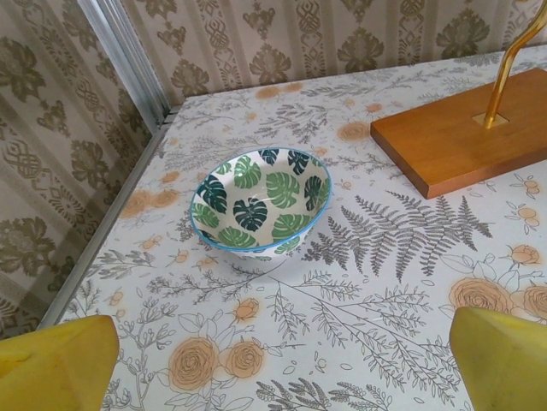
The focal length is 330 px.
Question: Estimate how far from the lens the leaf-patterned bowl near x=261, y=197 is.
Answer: Approx. 13.4 inches.

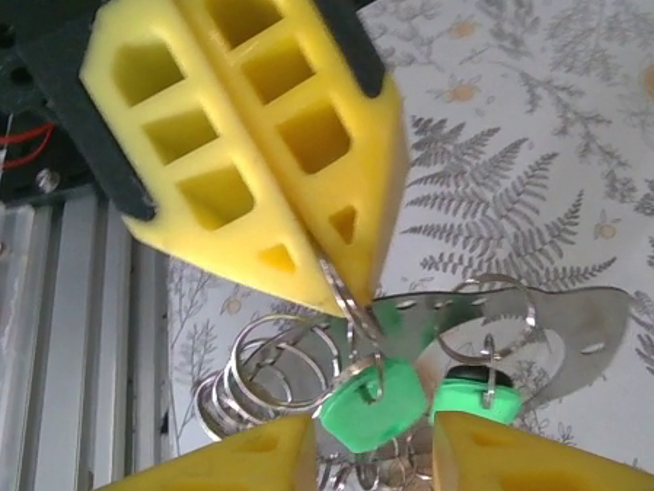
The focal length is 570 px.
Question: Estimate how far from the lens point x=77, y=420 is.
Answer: Approx. 11.8 inches.

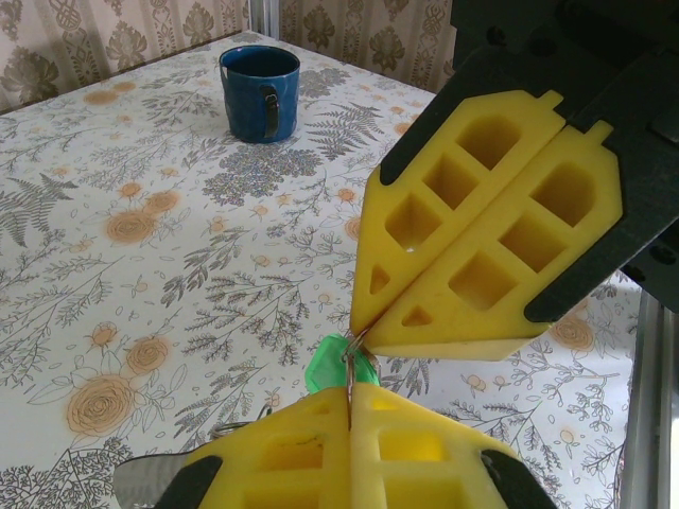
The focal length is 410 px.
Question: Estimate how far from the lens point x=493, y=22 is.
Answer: Approx. 4.0 inches.

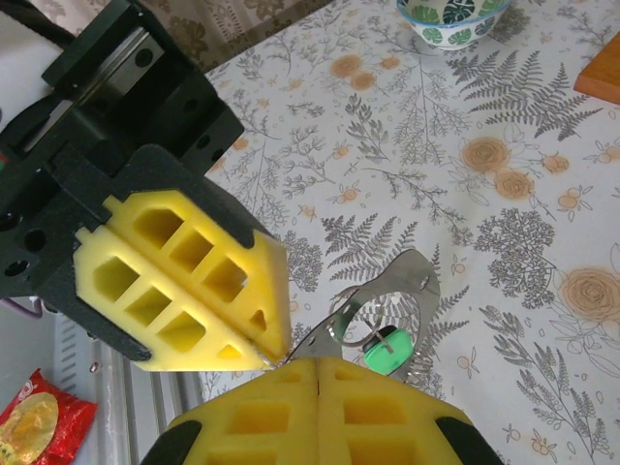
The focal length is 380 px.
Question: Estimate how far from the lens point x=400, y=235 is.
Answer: Approx. 13.2 inches.

